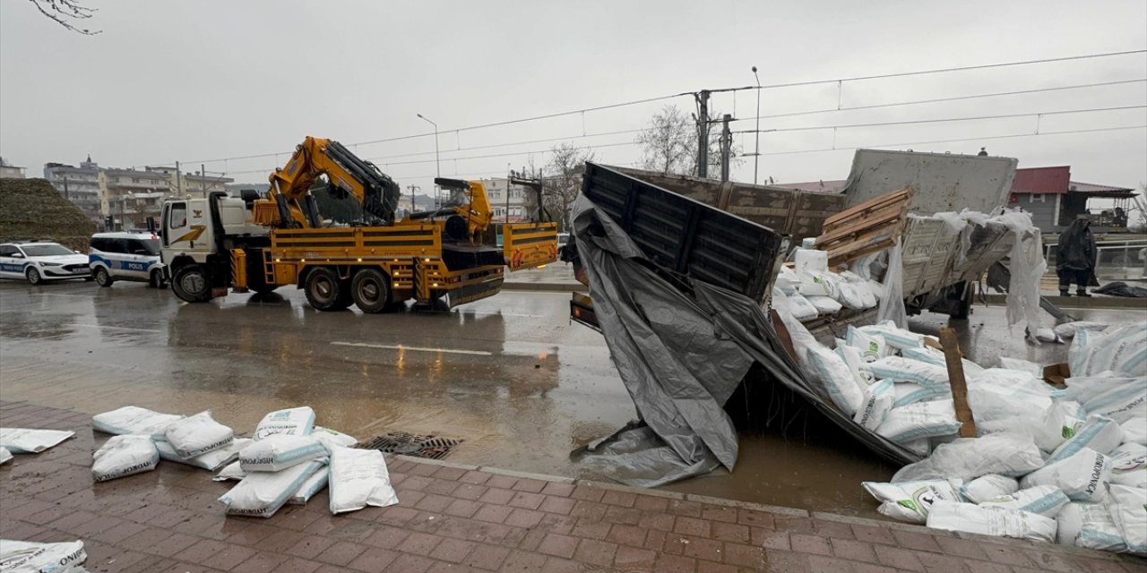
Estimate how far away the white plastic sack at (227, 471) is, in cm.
387.3
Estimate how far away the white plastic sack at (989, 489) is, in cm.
334.2
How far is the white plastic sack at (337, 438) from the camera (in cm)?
425.8
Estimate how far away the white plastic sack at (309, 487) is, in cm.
359.6
